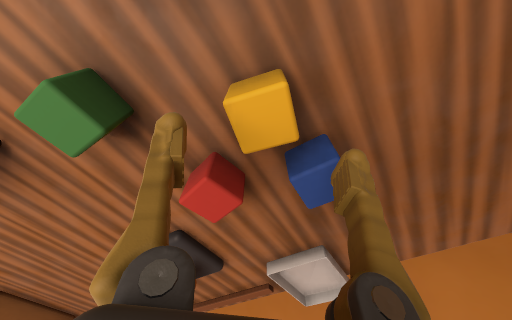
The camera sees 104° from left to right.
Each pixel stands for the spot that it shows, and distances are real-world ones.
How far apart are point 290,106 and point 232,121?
0.045 meters

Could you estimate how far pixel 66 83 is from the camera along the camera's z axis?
151 millimetres

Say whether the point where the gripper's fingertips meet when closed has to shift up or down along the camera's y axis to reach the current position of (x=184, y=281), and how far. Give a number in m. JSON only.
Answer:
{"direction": "down", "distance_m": 0.039}

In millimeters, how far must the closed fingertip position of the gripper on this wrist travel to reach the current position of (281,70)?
80

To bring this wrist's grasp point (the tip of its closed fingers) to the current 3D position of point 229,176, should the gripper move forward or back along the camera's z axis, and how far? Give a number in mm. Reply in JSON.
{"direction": "forward", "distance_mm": 80}

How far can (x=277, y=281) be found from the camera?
0.364 meters

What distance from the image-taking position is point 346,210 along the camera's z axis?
0.109 meters

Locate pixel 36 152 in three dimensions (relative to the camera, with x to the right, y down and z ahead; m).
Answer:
(-0.255, -0.009, 0.233)

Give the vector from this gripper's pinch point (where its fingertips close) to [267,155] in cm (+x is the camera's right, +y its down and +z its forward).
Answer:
(0.8, 0.2, 9.6)

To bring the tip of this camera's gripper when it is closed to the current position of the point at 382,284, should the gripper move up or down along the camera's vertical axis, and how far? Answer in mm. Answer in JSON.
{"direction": "down", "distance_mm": 46}

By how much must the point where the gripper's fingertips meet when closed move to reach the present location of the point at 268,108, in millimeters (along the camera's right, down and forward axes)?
(3, -30, 12)

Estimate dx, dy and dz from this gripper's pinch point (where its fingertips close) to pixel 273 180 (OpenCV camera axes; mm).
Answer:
(16, 33, 117)

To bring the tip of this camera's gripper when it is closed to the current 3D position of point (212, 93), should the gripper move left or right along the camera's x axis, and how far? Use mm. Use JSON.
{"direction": "left", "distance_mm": 47}

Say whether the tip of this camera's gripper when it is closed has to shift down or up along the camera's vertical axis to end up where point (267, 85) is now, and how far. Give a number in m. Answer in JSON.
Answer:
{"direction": "up", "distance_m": 0.045}

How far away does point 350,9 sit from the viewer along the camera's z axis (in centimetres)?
15.4

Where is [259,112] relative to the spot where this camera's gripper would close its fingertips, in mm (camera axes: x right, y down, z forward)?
(-3, -28, 14)

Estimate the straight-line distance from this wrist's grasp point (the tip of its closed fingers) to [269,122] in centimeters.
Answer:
2.8

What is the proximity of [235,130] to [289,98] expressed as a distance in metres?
0.048

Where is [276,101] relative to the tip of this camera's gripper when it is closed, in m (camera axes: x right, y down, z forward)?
(0.009, -0.035, 0.009)

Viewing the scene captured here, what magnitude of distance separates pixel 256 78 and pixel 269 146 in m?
0.059
